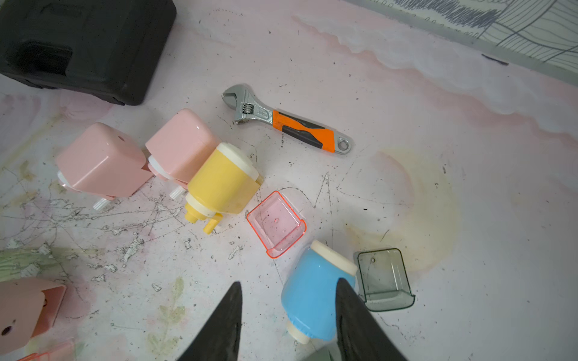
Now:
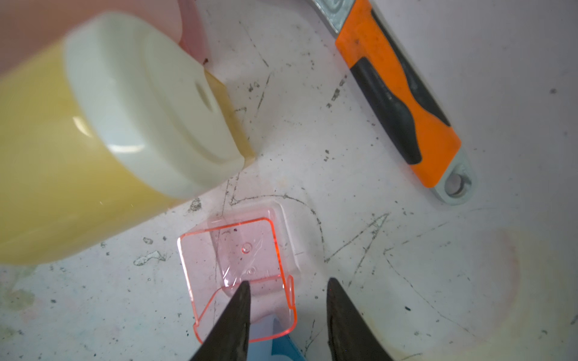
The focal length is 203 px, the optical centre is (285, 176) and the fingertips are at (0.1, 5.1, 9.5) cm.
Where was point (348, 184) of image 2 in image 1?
[305, 170]
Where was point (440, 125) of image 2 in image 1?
[321, 129]
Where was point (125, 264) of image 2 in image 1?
[225, 262]
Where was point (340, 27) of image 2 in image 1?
[272, 121]
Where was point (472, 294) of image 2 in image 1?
[388, 185]
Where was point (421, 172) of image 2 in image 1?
[326, 148]
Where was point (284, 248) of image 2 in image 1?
[293, 211]
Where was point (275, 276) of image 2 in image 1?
[295, 227]
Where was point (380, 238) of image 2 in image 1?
[331, 184]
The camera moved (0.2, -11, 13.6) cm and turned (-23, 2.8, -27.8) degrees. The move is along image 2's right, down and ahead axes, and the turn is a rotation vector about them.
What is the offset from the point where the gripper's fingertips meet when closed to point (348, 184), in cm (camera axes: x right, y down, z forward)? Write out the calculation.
Match in image 1: (305, 170)
Lens distortion: small
With the camera's turn undone = (305, 170) rotated by (23, -2.8, 27.8) degrees = (318, 95)
Disparity in y = 95 - 184 = -89 px
Pixels from centre = 95 - 176 = -81 px
Depth = (focal length × move down - pixels from centre × move ahead) / disparity = (203 × (-11) - (-81) × 13.6) / (-89) = (-2233 - (-1101.6)) / (-89) = -1131.4 / (-89) = 12.7 cm
Right of the camera = (x - centre x) × depth / focal length = (348 - 285) × 12.7 / 203 = 3.9 cm
Down from the camera = (y - centre y) × depth / focal length = (184 - 176) × 12.7 / 203 = 0.5 cm
Offset = (right, down, depth) - fingertips = (3.9, 0.5, 12.7) - (0.1, 5.1, 9.5) = (3.8, -4.6, 3.2) cm
Between the fingers? no
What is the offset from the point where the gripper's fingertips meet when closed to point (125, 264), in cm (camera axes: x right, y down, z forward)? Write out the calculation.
Match in image 1: (225, 262)
Lens distortion: small
With the camera's turn undone = (225, 262) rotated by (23, -2.8, 27.8) degrees = (205, 142)
Disparity in y = 142 - 264 = -122 px
Pixels from centre = 142 - 176 = -34 px
Depth = (focal length × move down - pixels from centre × move ahead) / disparity = (203 × (-11) - (-34) × 13.6) / (-122) = (-2233 - (-462.4)) / (-122) = -1770.6 / (-122) = 14.5 cm
Right of the camera ≈ -11.5 cm
Down from the camera ≈ 5.9 cm
Offset = (right, down, depth) - fingertips = (-11.5, 5.9, 14.5) - (0.1, 5.1, 9.5) = (-11.6, 0.8, 5.0) cm
Between the fingers? no
